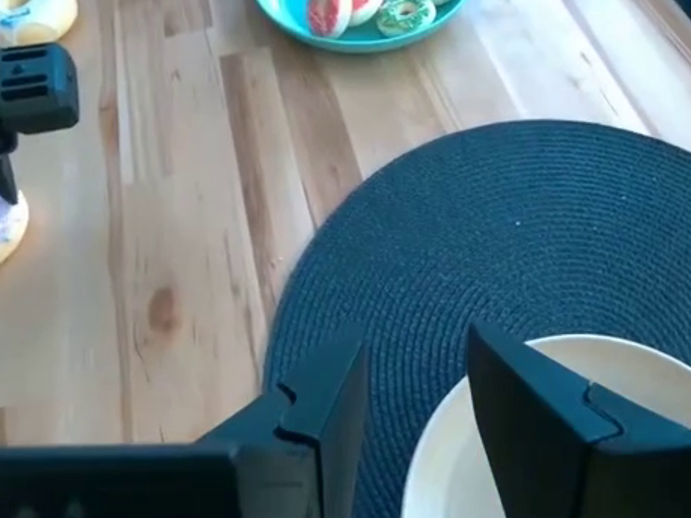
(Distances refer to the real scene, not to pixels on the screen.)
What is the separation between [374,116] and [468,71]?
0.091m

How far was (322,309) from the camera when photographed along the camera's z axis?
0.321 meters

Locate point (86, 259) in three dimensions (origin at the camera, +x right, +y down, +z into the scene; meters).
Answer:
(-0.181, 0.001, 0.357)

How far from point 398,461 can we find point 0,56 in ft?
1.012

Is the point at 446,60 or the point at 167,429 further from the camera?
the point at 446,60

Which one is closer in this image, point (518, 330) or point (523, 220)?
point (518, 330)

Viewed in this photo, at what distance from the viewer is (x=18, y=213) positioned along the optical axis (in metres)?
0.361

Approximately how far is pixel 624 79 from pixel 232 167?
32.2 cm

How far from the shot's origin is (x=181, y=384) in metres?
0.311

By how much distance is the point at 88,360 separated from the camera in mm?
324

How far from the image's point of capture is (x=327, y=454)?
6.5 centimetres

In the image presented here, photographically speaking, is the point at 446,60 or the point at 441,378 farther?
the point at 446,60

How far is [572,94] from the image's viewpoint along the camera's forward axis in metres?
0.383

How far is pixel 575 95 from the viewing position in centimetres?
38.3

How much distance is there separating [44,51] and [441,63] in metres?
0.282

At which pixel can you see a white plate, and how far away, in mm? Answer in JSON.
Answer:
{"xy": [640, 374], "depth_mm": 259}

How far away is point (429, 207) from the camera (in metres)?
0.347

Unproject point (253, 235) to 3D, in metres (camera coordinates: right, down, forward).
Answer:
(-0.064, -0.016, 0.353)
